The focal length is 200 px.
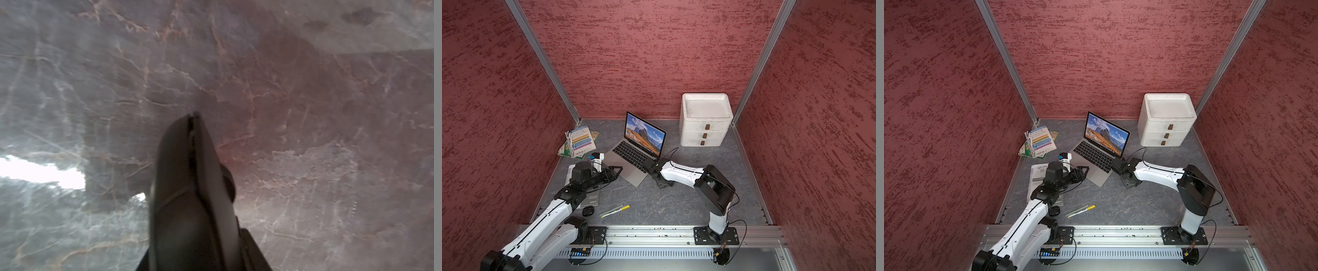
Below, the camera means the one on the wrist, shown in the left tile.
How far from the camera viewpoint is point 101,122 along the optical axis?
0.096m

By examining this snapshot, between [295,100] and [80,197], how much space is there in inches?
5.64

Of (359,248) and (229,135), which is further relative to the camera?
(359,248)

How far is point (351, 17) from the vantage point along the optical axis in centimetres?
14.4

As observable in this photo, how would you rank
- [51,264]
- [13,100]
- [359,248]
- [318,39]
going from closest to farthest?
[13,100]
[51,264]
[318,39]
[359,248]

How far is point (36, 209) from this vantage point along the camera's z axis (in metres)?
0.094

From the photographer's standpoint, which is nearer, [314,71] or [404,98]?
[314,71]

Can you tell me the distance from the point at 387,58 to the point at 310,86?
8.0 cm

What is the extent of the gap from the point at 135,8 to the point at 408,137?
0.260 metres

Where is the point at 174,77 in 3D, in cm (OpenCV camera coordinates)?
(-2.3, -2.9, 10.5)

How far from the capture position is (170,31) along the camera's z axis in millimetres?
98

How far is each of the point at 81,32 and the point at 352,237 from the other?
0.909 feet

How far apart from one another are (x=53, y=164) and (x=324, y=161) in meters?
0.186

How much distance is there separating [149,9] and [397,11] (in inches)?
7.30

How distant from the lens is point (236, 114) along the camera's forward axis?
12.7 centimetres

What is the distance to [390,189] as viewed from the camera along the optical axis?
0.224 m

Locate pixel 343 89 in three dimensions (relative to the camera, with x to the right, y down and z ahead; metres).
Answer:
(0.095, -0.033, 0.159)

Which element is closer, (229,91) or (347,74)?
(229,91)

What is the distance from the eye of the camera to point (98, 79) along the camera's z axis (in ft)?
0.297

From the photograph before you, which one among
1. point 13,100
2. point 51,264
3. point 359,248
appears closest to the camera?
point 13,100

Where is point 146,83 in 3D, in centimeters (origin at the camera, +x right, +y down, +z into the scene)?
(-3.7, -2.5, 10.0)

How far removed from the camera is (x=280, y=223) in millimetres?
170

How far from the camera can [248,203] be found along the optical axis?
150mm
